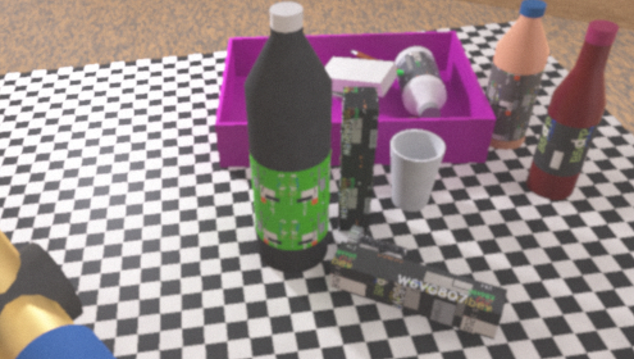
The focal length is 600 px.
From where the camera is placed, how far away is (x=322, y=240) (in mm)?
701

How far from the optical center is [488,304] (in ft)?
2.057

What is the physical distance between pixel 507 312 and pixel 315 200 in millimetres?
244

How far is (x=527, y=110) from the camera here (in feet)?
2.822

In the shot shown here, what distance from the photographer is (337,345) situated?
63.5cm

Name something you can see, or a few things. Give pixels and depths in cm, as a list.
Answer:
- cup (411, 172): 74.4 cm
- bottle (420, 82): 91.8 cm

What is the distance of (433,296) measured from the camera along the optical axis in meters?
0.639

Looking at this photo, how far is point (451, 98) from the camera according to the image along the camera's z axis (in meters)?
1.000

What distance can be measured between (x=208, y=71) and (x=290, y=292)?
0.535 m

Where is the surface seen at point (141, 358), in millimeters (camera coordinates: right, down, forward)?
(-185, 189, 616)

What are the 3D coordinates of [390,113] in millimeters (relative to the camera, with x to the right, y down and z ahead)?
(115, -105, 965)

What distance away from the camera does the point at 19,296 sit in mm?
407

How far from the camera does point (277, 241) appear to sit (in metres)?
0.680
